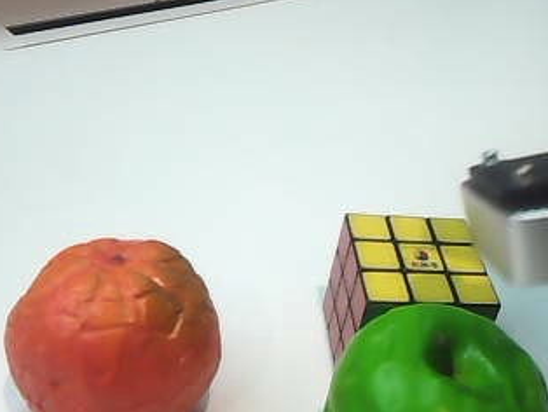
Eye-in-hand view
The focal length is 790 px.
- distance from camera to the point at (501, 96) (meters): 0.585
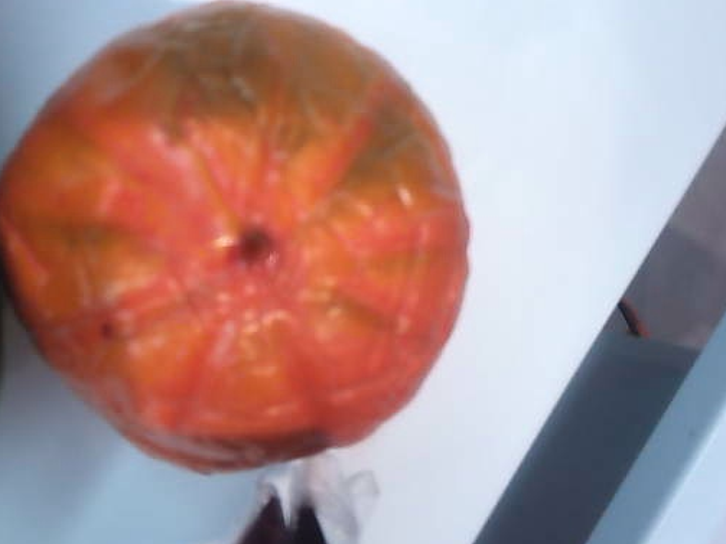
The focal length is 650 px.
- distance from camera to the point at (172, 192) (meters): 0.074
